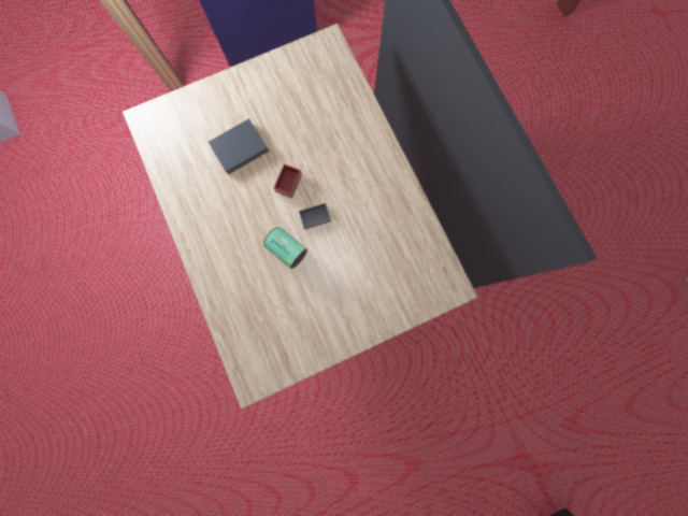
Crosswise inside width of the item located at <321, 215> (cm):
4.8
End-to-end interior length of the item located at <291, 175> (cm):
7.4
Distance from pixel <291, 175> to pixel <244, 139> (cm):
17.9
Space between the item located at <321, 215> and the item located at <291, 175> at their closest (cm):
4.8
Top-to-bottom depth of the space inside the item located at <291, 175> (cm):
3.6
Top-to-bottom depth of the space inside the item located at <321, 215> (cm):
1.2
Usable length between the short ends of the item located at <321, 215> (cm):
7.6
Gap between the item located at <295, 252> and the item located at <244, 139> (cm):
23.4
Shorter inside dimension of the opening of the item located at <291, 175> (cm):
4.8
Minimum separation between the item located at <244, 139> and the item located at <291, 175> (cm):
7.6
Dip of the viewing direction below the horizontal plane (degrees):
81
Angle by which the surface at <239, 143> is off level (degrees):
0
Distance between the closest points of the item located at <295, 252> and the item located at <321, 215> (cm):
4.4
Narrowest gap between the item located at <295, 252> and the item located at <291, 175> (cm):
10.1
